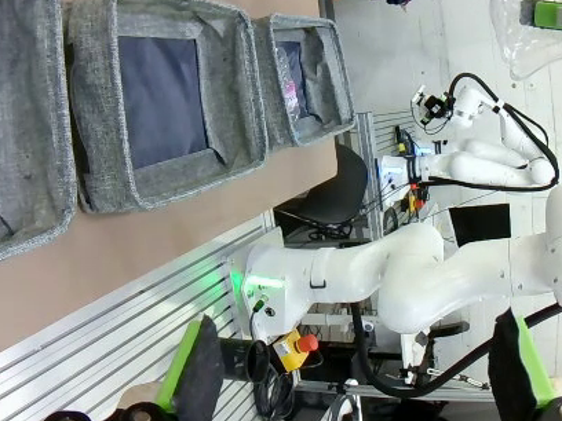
How far off is the spot at pixel (171, 255) from whoever took this picture? (in millimetres) Number only.
Answer: 627
Farther one, the spot at pixel (215, 204) or the spot at pixel (409, 178)?
Answer: spot at pixel (409, 178)
What is the Euclidean distance between the spot at pixel (112, 376) and the spot at pixel (393, 196)? (in millimetres) Number only.
Answer: 1599
